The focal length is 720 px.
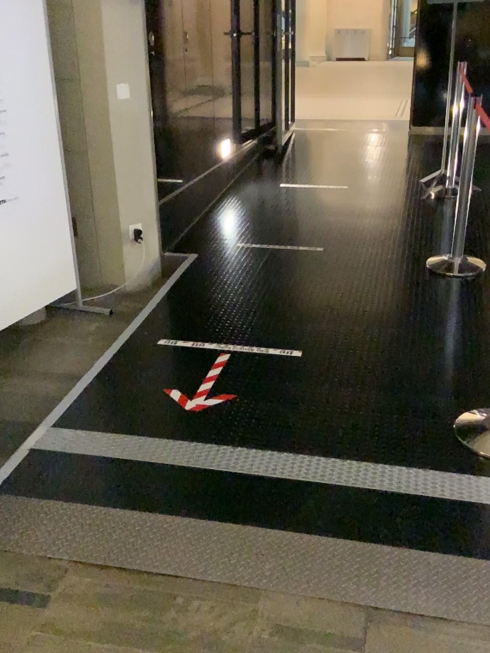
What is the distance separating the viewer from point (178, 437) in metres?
2.84

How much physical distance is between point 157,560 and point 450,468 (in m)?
1.09

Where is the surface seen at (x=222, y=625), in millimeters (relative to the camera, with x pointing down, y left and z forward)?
(828, 62, 2011)

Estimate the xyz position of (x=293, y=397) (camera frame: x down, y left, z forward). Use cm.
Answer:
(30, -21, 309)

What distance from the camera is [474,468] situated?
2.60m

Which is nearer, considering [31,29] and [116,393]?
[116,393]

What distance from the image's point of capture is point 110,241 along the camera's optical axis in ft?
14.6

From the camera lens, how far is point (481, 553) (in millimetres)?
2236

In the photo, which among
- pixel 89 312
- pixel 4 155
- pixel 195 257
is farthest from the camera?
pixel 195 257

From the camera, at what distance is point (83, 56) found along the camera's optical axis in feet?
13.4

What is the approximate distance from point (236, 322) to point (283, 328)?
0.88 ft

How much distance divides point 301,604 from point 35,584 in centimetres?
79

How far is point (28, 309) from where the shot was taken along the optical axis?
391cm

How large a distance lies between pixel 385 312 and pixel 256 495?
1.72 meters

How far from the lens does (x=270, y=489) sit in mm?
2560

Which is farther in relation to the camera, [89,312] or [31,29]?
[89,312]

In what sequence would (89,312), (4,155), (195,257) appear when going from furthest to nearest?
(195,257), (89,312), (4,155)

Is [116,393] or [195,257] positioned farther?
[195,257]

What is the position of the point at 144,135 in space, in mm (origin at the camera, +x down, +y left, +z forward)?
(-1148, 604, 4357)

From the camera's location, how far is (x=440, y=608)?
80.4 inches

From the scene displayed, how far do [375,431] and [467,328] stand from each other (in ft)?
3.43

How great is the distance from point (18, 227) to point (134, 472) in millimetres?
1628

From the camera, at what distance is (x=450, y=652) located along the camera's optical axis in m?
1.90
